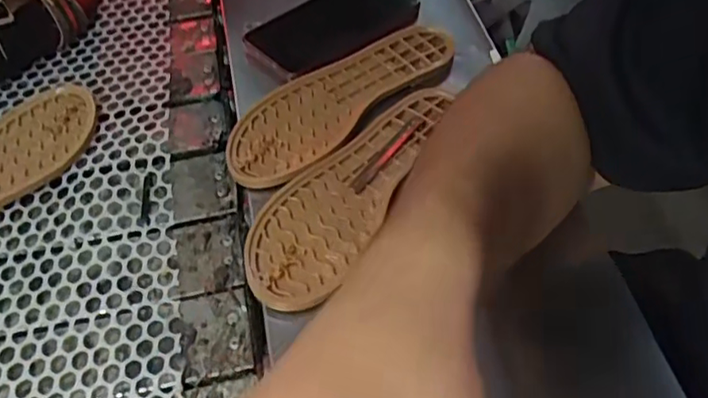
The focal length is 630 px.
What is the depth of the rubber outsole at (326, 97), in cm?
54.2
